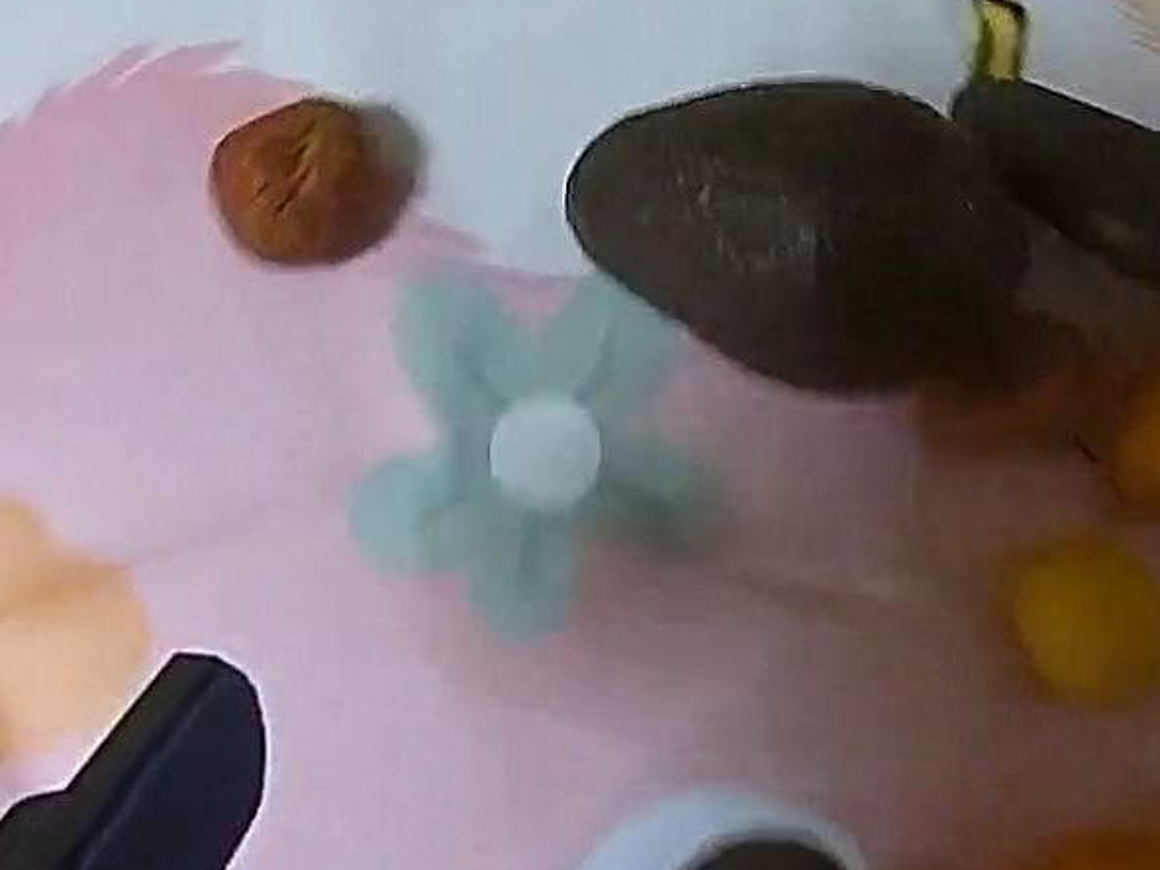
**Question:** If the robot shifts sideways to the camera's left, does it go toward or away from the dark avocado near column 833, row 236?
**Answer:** away from

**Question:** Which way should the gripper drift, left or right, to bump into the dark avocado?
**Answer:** right

